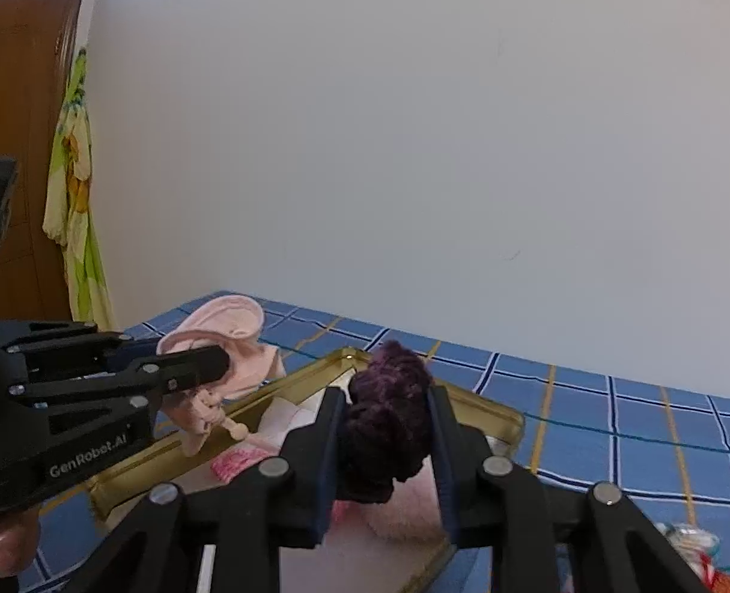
Question: Which one is closer up, the spot at x=106, y=312 or the spot at x=688, y=358?
Answer: spot at x=688, y=358

Question: Nearer to camera: the spot at x=293, y=563, or the spot at x=105, y=149?
Answer: spot at x=293, y=563

Question: Quick one: the spot at x=615, y=354 or the spot at x=203, y=25, which is farther out from the camera?
Answer: spot at x=203, y=25

Question: Estimate depth: the spot at x=495, y=352. I need it in millimetres. A rough figure will do. Number only.
Answer: 442

